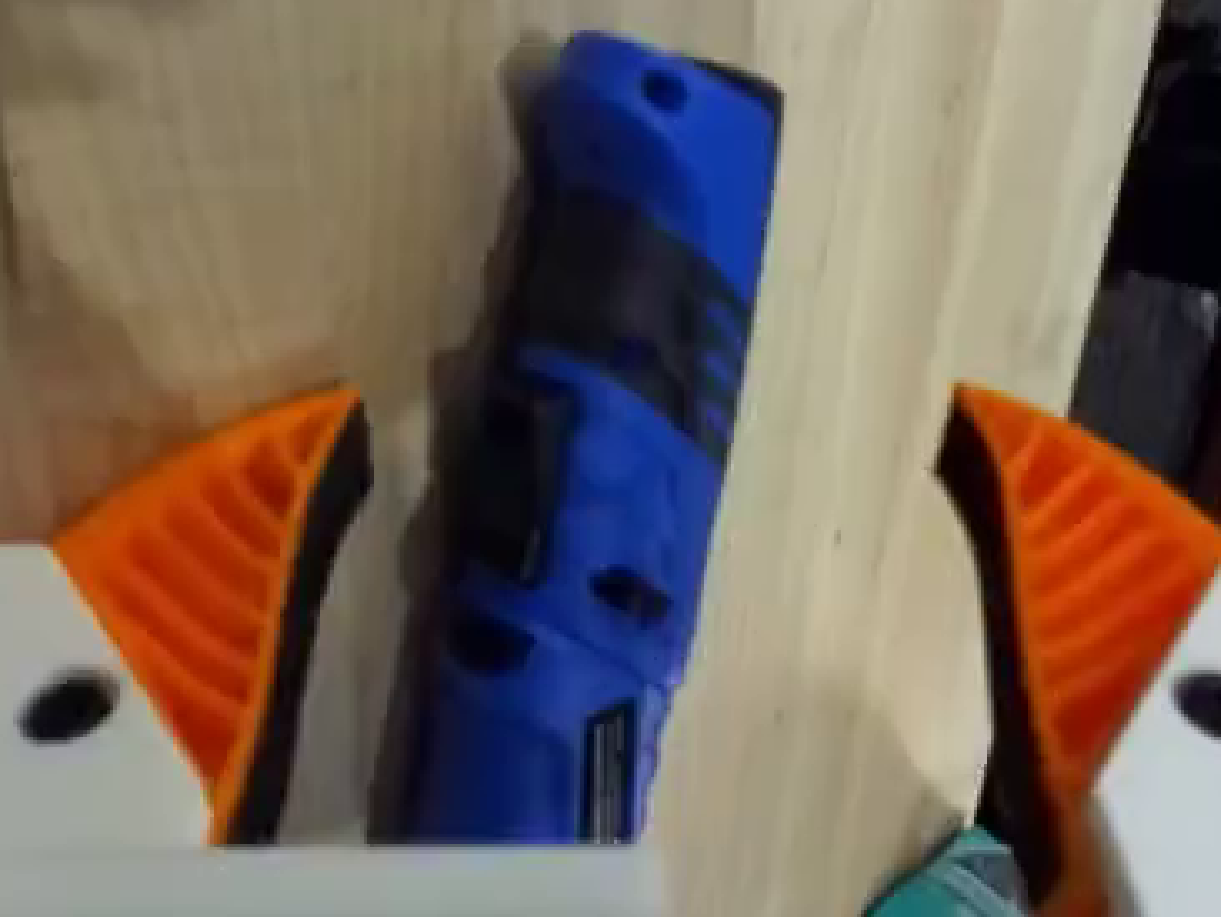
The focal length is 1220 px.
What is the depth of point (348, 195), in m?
0.188
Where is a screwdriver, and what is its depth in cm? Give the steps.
Position in the image: (602, 438)
Endpoints: (479, 430), (722, 478)
Size in pixels = sqrt((722 - 479)**2 + (478 - 430)**2) = 248 px
True size ~ 4.1 cm
Distance from the camera = focal length * true size / size in pixels = 1220 * 4.1 / 248 = 20.2 cm
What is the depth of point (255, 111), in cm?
17.3
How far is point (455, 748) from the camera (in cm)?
19.8
